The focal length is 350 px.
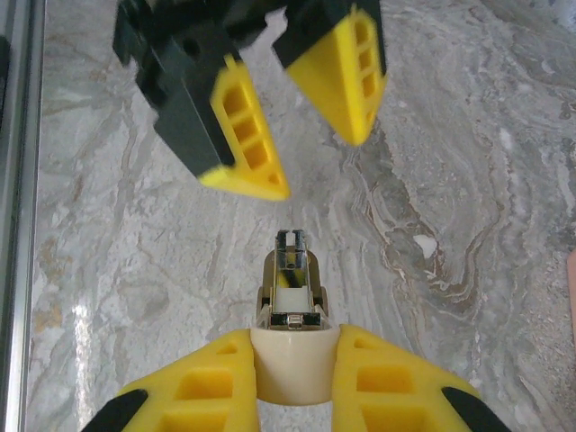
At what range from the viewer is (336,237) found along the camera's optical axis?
0.285 m

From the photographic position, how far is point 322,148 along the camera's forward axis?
1.116 feet

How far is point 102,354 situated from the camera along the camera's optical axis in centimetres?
22.1

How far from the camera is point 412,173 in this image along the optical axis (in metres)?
0.332

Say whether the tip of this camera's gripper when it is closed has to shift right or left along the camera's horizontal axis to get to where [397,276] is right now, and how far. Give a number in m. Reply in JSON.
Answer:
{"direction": "right", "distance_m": 0.082}

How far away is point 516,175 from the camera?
0.342 meters

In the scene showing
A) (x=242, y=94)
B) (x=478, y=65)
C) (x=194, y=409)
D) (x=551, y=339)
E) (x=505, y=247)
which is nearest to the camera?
(x=194, y=409)

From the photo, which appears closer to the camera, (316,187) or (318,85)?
(318,85)

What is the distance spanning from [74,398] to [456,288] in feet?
0.881

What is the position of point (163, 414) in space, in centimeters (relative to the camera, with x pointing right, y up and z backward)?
(-2.0, -3.2, -5.6)

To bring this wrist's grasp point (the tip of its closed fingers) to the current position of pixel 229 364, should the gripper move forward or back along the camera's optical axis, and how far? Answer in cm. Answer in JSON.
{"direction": "back", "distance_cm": 2.0}

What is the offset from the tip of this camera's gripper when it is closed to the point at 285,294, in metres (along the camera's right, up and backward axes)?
(-0.002, 0.005, -0.044)

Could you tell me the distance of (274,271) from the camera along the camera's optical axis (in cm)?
14.9

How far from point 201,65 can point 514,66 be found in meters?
0.488

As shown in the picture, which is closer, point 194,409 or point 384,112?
point 194,409

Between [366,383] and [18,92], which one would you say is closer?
[366,383]

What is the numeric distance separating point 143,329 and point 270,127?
218mm

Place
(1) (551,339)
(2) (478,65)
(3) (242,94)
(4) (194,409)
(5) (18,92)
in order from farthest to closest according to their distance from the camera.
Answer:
(2) (478,65)
(5) (18,92)
(1) (551,339)
(3) (242,94)
(4) (194,409)

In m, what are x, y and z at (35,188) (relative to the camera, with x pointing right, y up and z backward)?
(-0.210, 0.023, -0.288)

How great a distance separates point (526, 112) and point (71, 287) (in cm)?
48.4

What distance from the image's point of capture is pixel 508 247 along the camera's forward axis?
29.3cm

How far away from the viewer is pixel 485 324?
0.254 m

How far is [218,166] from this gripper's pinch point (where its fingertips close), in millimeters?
76

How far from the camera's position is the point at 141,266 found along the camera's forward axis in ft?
0.843

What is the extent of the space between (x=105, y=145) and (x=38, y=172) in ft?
0.191

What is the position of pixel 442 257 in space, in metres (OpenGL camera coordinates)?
(0.124, -0.033, -0.283)

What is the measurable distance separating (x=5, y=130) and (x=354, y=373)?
1.268 feet
